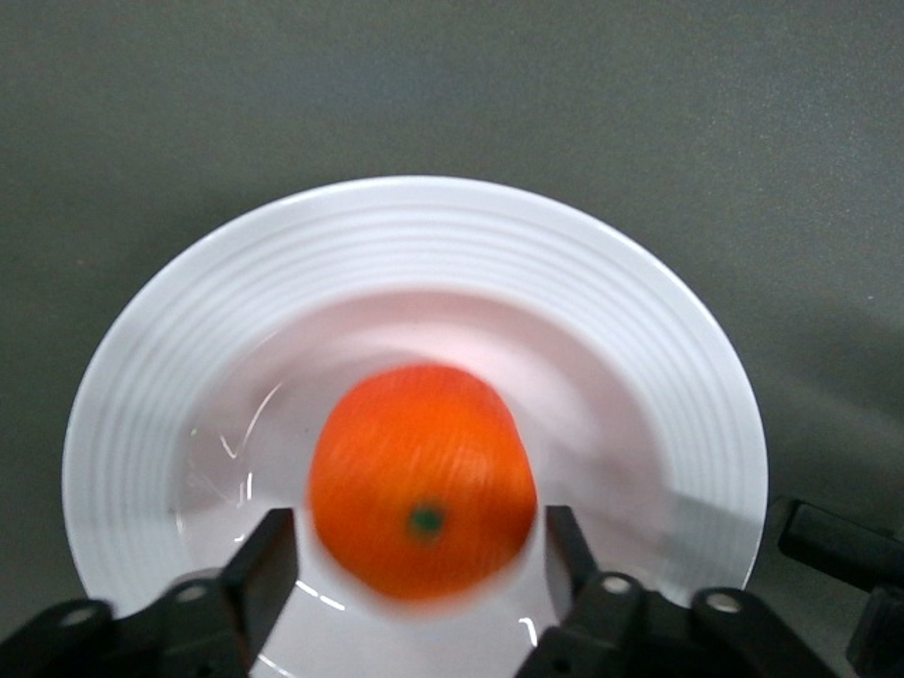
Measure how far the orange at (421, 493) sits above or below the gripper's centerline in the wrist view. Answer in meters. up: 0.029m
